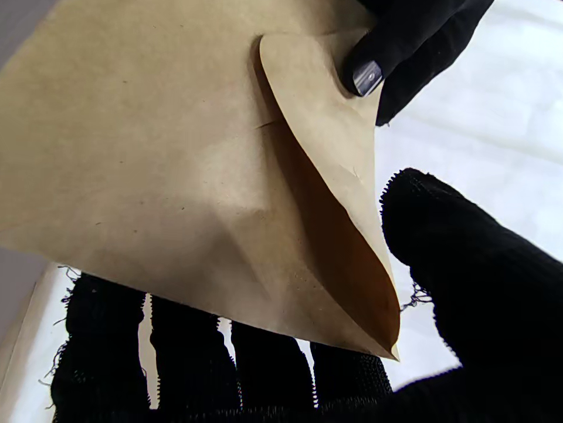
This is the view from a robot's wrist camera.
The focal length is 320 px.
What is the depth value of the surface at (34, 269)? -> 398 mm.
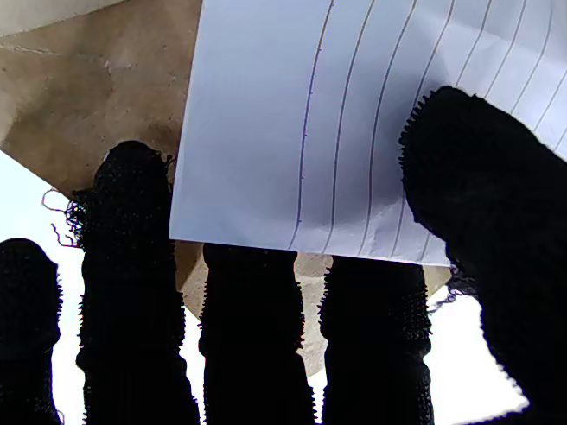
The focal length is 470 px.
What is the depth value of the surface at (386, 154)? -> 112 mm.
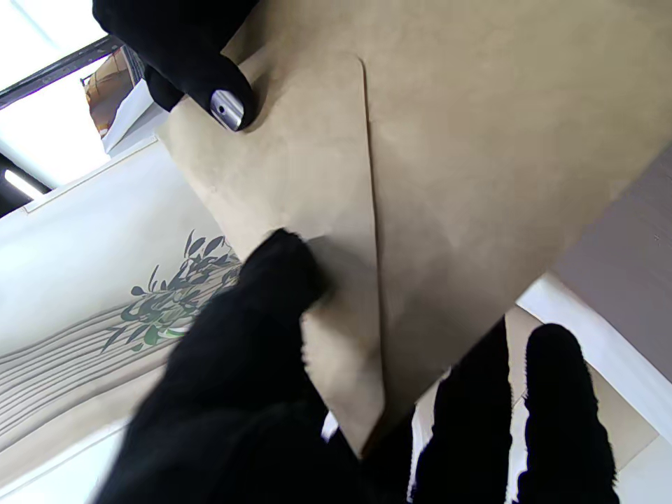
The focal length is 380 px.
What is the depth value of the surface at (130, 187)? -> 1005 mm.
